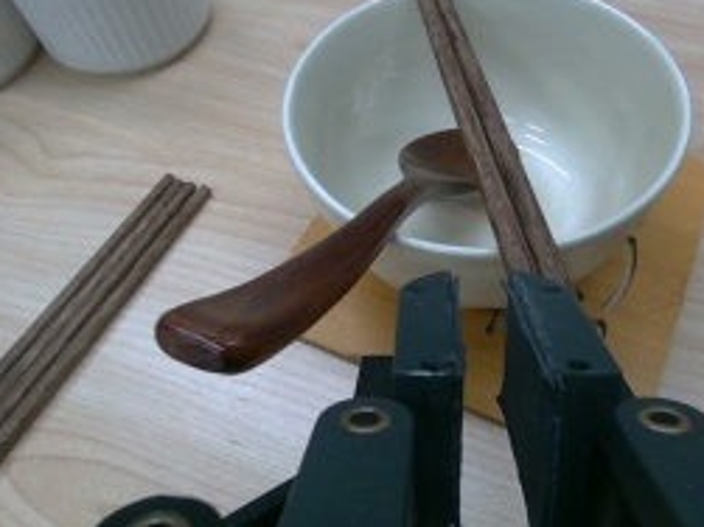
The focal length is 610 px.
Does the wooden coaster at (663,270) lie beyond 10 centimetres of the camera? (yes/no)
yes
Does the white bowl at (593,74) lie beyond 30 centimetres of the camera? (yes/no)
no
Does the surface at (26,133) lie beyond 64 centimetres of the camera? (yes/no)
no
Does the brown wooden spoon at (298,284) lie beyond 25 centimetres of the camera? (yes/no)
no
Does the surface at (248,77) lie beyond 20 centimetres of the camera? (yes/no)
yes
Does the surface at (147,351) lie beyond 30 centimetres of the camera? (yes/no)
no
